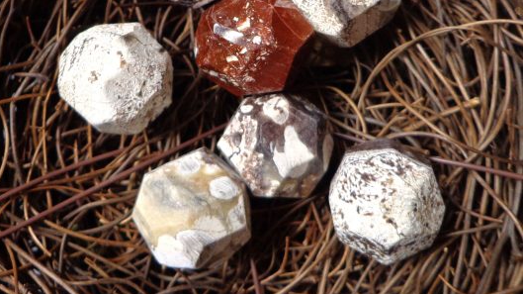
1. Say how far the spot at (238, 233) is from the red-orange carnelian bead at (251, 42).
Around 29 mm
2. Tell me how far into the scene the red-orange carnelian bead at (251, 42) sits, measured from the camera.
Around 143 mm
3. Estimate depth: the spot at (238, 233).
Around 142 mm
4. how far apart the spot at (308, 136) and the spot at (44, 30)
Around 50 mm
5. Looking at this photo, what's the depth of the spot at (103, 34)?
Around 145 mm
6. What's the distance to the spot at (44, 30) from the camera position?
Around 159 mm
